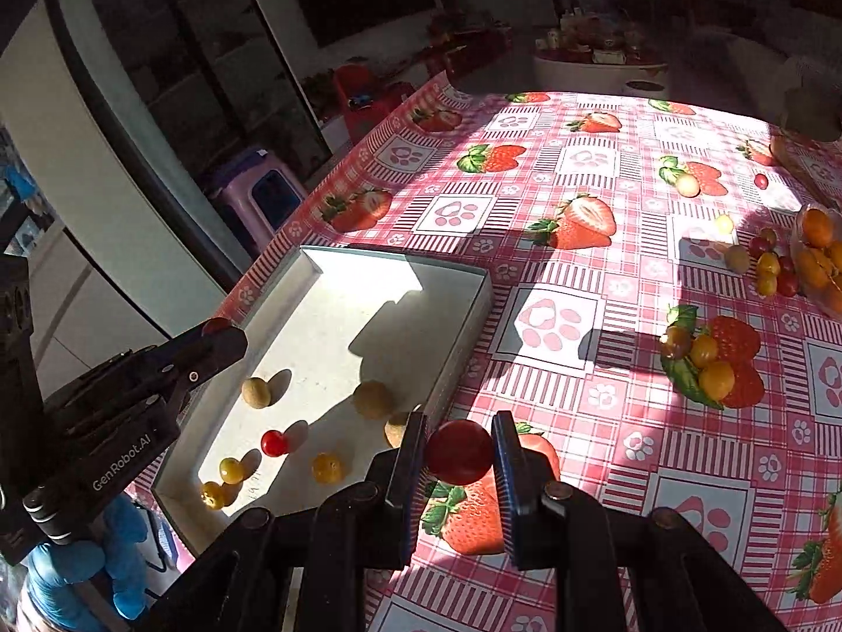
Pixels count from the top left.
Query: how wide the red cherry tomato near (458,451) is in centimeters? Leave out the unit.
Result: 2.2
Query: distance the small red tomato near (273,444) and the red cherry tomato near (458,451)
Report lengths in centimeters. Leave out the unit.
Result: 18.4
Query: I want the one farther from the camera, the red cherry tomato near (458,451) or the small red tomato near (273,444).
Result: small red tomato
